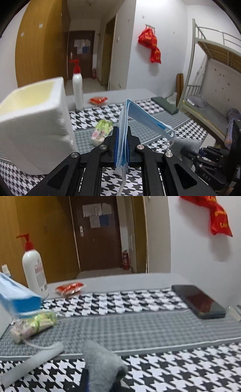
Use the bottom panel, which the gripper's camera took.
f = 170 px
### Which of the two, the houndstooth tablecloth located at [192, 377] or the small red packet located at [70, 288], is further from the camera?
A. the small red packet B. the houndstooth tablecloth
A

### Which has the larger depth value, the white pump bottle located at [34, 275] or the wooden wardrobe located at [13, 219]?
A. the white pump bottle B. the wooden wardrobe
B

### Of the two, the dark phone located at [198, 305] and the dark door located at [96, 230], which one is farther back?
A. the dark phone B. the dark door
B

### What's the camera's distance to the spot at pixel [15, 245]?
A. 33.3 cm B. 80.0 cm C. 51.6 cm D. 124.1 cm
D

